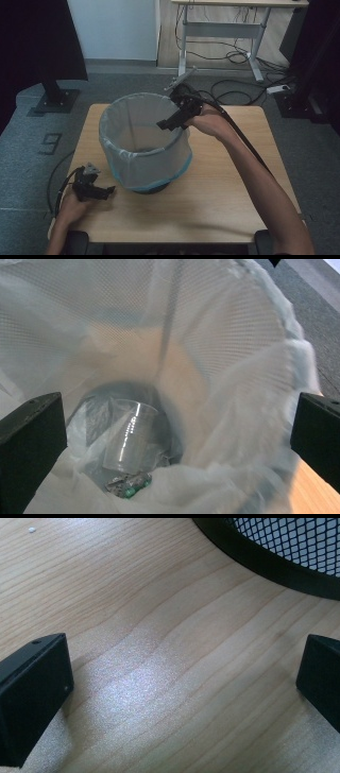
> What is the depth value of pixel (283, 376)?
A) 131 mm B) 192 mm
A) 131 mm
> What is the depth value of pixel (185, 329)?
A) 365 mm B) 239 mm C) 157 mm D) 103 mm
B) 239 mm
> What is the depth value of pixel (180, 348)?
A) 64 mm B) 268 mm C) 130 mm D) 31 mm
B) 268 mm
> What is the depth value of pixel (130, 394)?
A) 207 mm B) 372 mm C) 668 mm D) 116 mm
B) 372 mm
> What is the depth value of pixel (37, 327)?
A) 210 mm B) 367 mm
A) 210 mm
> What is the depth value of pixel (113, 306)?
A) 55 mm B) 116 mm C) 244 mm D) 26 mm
C) 244 mm
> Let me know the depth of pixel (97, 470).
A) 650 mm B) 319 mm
B) 319 mm
